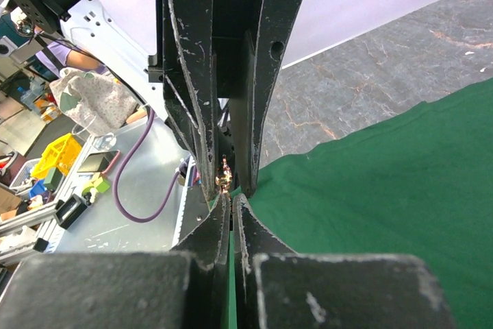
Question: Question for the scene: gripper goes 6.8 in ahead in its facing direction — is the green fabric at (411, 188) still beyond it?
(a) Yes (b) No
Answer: b

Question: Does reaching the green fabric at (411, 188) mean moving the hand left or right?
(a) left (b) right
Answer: b

